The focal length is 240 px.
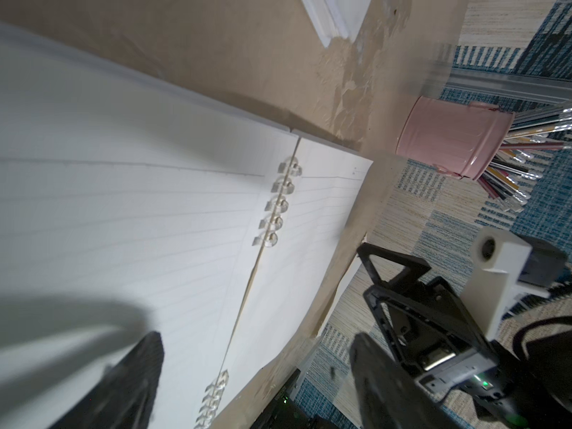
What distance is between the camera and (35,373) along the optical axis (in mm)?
63

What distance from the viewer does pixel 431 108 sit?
1.233 feet

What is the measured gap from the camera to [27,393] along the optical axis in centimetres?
6.3

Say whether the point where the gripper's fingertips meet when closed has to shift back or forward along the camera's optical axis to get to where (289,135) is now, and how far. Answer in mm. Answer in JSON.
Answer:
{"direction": "forward", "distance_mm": 30}

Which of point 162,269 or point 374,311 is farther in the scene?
point 374,311

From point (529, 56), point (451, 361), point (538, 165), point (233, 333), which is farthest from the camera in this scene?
point (538, 165)

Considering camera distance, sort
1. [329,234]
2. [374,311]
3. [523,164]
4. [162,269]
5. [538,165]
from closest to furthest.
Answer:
[162,269], [374,311], [329,234], [523,164], [538,165]

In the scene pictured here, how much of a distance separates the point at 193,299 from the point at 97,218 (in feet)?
0.209

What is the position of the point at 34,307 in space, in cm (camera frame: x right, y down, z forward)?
(-6.5, 2.3, 5.6)

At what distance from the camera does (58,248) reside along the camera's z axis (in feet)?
0.180

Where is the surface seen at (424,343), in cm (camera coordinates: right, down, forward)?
(11.8, 10.4, 22.6)

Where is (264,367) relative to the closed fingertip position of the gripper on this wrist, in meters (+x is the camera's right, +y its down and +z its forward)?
(-0.018, 0.129, 0.205)

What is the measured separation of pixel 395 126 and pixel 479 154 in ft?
0.390

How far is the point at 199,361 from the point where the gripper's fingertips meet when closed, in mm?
75

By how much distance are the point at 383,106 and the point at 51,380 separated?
11.56 inches

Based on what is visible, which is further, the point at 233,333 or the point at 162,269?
the point at 233,333

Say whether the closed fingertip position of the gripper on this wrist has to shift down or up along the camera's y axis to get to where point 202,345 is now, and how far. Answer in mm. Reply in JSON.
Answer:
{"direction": "down", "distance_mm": 24}

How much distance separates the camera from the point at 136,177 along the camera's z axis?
0.211 feet

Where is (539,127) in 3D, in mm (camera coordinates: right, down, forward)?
(327, -107, 349)

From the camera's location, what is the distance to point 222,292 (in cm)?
13.1

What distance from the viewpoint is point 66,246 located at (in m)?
0.056

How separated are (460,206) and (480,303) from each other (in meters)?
0.473

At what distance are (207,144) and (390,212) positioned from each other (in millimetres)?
692

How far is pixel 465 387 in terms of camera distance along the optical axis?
0.838 ft

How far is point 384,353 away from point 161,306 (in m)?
0.085

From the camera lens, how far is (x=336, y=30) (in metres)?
0.121

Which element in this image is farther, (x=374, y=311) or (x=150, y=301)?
(x=374, y=311)
